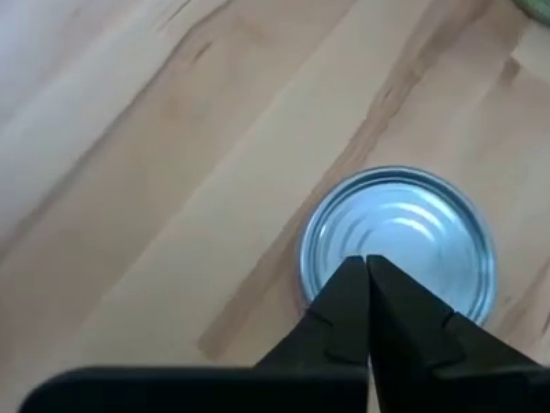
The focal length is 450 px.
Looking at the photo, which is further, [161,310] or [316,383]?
[161,310]

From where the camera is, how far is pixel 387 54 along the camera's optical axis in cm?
23.5

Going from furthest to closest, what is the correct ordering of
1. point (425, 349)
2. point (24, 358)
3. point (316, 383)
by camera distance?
point (24, 358) → point (425, 349) → point (316, 383)

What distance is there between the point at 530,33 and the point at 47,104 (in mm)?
263

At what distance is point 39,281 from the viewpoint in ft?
0.665

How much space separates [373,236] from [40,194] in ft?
0.491

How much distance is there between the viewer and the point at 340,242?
7.05 inches

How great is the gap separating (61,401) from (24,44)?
0.779 ft

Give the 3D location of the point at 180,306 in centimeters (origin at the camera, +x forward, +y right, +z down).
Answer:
(20.1, -4.1, 4.4)

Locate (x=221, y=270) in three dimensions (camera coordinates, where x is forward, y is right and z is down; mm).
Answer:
(206, -23, 29)

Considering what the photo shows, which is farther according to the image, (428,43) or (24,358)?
(428,43)

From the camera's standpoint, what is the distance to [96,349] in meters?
0.197

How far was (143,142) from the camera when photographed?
0.219 m

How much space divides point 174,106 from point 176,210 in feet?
0.173

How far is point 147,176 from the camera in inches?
8.46

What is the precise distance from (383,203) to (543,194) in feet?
0.340

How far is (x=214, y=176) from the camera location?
21.6 cm

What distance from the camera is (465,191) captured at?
8.57 inches

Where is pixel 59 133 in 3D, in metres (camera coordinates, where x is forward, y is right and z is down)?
(0.218, -0.099, -0.034)

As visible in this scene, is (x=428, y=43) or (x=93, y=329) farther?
(x=428, y=43)

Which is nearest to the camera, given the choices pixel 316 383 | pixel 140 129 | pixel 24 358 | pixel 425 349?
pixel 316 383

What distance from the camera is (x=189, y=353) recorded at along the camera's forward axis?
0.647ft

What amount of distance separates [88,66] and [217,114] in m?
0.067
